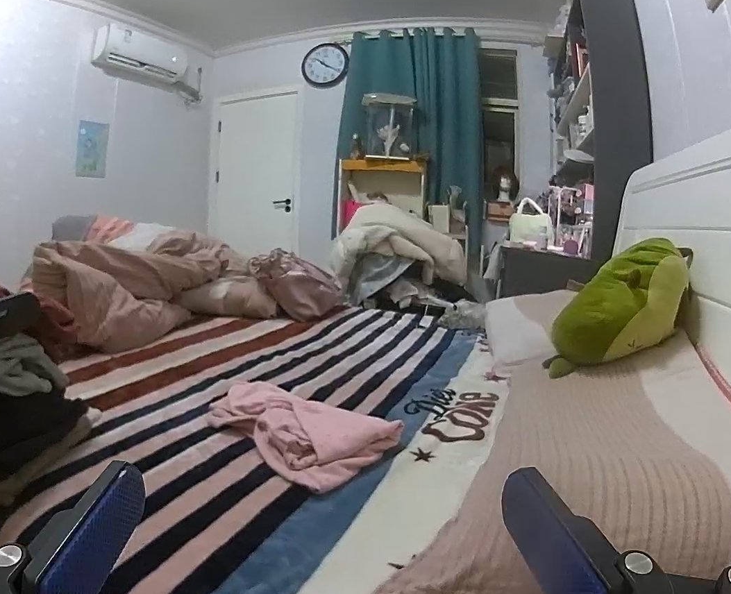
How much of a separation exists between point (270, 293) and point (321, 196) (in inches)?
90.19

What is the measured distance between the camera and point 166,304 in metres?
1.115

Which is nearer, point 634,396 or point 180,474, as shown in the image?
point 180,474

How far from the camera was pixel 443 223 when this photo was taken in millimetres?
2962

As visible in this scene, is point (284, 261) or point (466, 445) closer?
point (466, 445)

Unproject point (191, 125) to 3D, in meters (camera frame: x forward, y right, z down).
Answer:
(3.484, -1.533, -1.621)

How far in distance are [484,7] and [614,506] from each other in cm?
343.0

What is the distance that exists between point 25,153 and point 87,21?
3.755 feet

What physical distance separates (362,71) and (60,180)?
7.882 feet

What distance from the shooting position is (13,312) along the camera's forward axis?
0.147 m

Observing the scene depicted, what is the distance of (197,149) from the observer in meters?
3.617

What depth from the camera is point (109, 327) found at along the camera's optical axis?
865 millimetres

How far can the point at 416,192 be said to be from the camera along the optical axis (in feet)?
10.046

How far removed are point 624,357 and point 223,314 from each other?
1.126 m

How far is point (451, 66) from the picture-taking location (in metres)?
2.897

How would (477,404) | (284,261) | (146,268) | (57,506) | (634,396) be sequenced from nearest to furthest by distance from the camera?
(57,506) < (634,396) < (477,404) < (146,268) < (284,261)

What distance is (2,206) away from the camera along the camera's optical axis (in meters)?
1.862

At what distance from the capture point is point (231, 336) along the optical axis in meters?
1.104

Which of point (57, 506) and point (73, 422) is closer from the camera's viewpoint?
point (57, 506)

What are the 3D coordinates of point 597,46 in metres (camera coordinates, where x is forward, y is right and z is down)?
(1.322, 0.950, -1.026)

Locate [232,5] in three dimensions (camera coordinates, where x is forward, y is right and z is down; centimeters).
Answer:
(271.7, -96.3, -236.4)

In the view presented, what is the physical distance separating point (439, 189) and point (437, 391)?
97.06 inches

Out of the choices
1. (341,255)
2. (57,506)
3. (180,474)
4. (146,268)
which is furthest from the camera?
(341,255)
